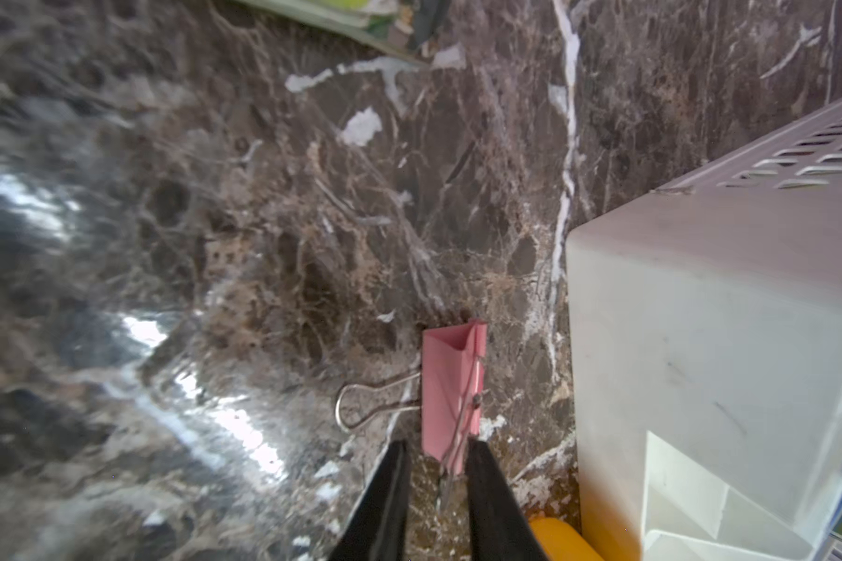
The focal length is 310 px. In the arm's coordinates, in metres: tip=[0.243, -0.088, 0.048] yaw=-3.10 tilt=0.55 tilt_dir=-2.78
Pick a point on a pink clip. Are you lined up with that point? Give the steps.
Pink clip: at (450, 388)
Going straight down, the gripper lands at: (394, 392)
Error right in the picture ~ 0.015 m
Error up in the picture ~ 0.006 m
Picture right, in the arm's axes = (cos(yaw), sin(yaw)) = (cos(-3.10), sin(-3.10)) = (-0.999, -0.042)
Picture up, in the arm's axes = (-sin(yaw), cos(yaw)) = (0.042, -0.999)
Move = error right * picture right + error up * picture up = 0.015 * (-0.999, -0.042) + 0.006 * (0.042, -0.999) = (-0.015, -0.007) m
Target = tip + move = (0.243, -0.088) + (-0.015, -0.007) = (0.228, -0.095) m
Distance to move = sqrt((-0.015)**2 + (-0.007)**2) = 0.017 m
Lined up (within 0.02 m)? 0.017 < 0.02, so yes
